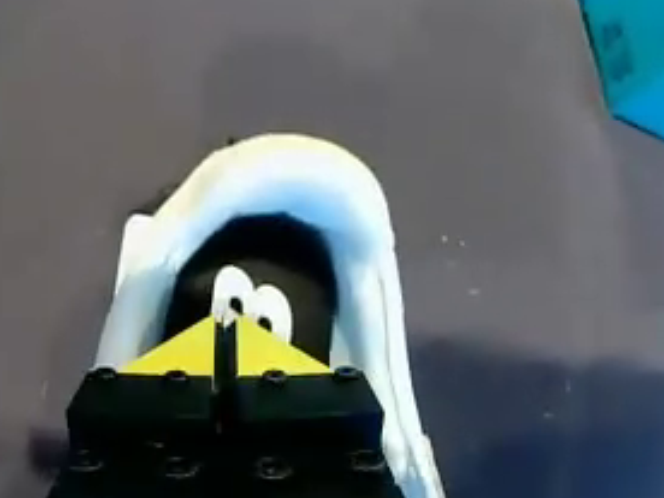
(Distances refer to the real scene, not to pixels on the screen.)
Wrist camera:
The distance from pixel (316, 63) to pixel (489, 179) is 0.12 m.
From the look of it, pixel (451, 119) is 0.28 m from the camera.
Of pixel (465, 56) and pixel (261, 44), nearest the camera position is pixel (261, 44).
